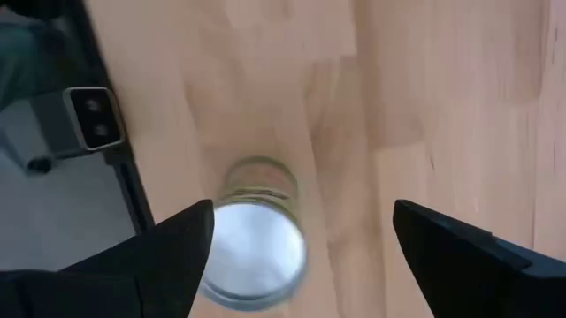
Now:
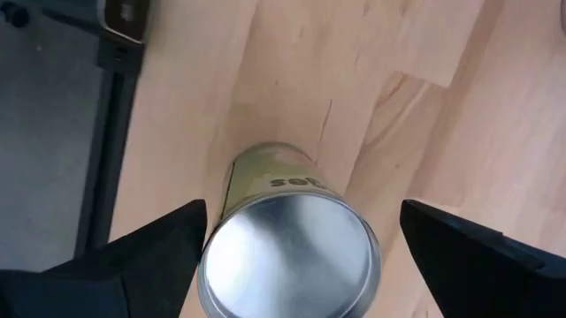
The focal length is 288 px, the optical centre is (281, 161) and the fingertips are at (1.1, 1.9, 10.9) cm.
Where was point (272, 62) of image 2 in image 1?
[213, 105]
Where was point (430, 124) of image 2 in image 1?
[358, 88]
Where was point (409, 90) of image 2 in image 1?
[324, 72]
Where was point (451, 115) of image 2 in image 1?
[372, 72]
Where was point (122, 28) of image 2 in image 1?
[104, 141]
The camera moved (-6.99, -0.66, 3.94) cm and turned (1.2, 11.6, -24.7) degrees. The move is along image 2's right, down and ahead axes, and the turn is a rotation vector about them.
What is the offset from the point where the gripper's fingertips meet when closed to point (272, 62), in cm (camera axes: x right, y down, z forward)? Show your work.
In image 1: (213, 105)
Lens distortion: small
With the camera's turn undone = (213, 105) rotated by (-1.2, -11.6, 24.7) degrees = (181, 70)
Shift in x = 181 - 272 = -91 px
Pixels from centre = 181 - 281 = -100 px
Depth = (focal length × move right - pixels from centre × move ahead) / shift = (288 × (-6.99) - (-100) × 3.94) / (-91) = (-2013.12 - (-394)) / (-91) = -1619.12 / (-91) = 17.8 cm
Right of the camera = (x - centre x) × depth / focal length = (272 - 281) × 17.8 / 288 = -0.6 cm
Down from the camera = (y - centre y) × depth / focal length = (62 - 161) × 17.8 / 288 = -6.1 cm
Offset = (right, down, depth) - fingertips = (-0.6, -6.1, 17.8) - (1.1, 1.9, 10.9) = (-1.7, -8.0, 6.9) cm
Would the fingertips close on that exact spot? no
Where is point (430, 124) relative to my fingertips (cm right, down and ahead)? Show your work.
In image 1: (358, 88)
Lens distortion: small
With the camera's turn undone = (358, 88) rotated by (-1.2, -11.6, 24.7) degrees = (320, 122)
Shift in x = 320 - 430 = -110 px
Pixels from centre = 320 - 281 = 39 px
Depth = (focal length × move right - pixels from centre × move ahead) / shift = (288 × (-6.99) - 39 × 3.94) / (-110) = (-2013.12 - 153.66) / (-110) = -2166.78 / (-110) = 19.7 cm
Right of the camera = (x - centre x) × depth / focal length = (430 - 281) × 19.7 / 288 = 10.2 cm
Down from the camera = (y - centre y) × depth / focal length = (124 - 161) × 19.7 / 288 = -2.5 cm
Offset = (right, down, depth) - fingertips = (10.2, -2.5, 19.7) - (1.1, 1.9, 10.9) = (9.1, -4.4, 8.8) cm
Would the fingertips close on that exact spot? no
